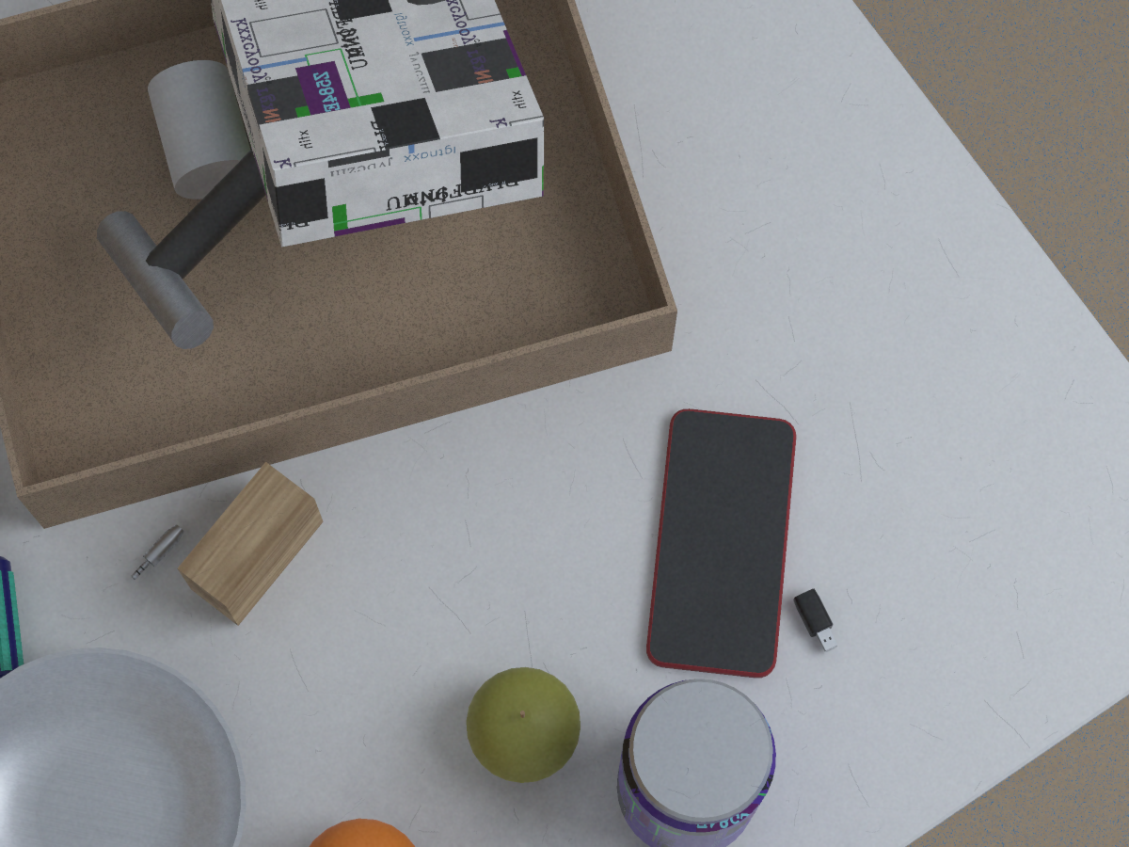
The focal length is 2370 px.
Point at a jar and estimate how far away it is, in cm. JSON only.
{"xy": [694, 765], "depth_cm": 125.4}
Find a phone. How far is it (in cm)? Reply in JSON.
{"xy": [722, 543], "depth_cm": 143.1}
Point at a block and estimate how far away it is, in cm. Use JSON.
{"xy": [251, 543], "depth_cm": 138.2}
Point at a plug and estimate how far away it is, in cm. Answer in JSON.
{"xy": [160, 549], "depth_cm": 142.7}
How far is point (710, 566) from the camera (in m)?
1.427
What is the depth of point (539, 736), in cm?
134.6
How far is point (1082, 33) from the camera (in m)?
2.430
